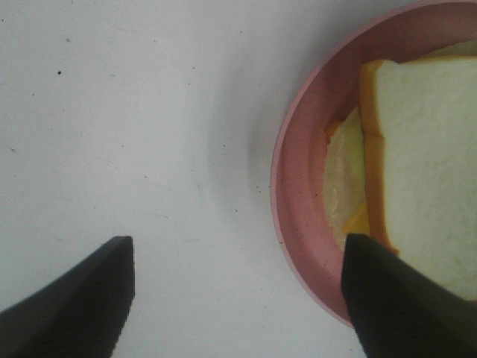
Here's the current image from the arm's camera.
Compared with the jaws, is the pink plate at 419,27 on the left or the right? right
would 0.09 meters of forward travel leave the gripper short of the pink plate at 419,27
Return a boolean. true
